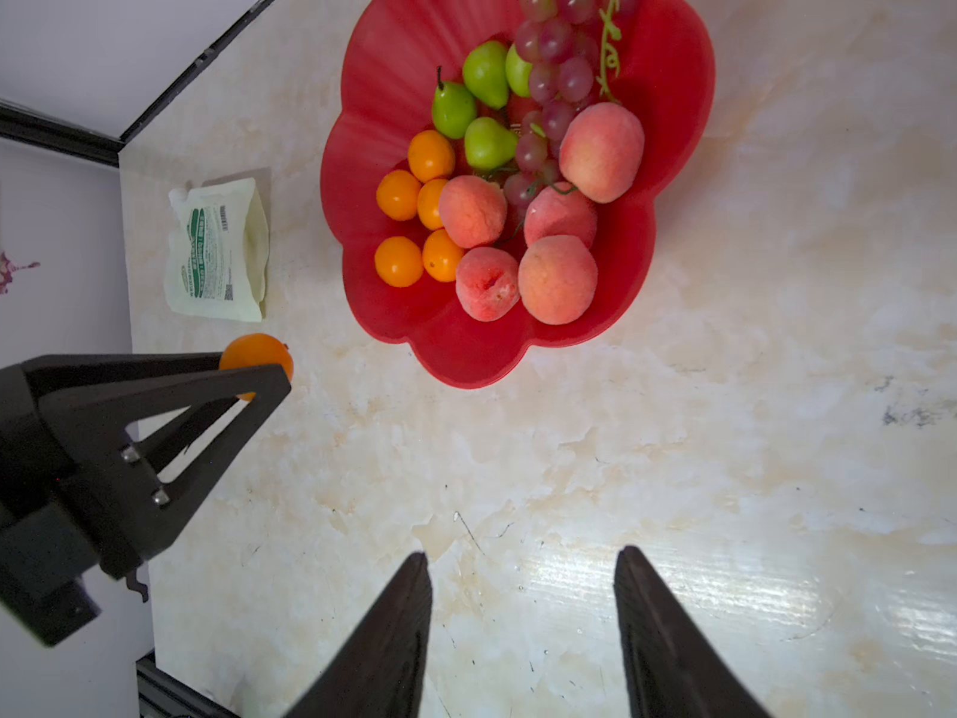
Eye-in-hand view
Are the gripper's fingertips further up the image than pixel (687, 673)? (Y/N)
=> Y
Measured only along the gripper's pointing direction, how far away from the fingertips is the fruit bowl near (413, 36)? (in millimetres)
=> About 260 mm
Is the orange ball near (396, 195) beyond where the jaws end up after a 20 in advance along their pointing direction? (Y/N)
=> N
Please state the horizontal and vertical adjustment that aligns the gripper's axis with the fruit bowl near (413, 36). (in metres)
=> 0.069 m to the left / 0.137 m up
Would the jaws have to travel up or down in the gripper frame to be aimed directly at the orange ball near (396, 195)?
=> Up
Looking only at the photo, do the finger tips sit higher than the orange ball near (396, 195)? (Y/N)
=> N
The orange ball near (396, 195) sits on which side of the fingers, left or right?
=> Left
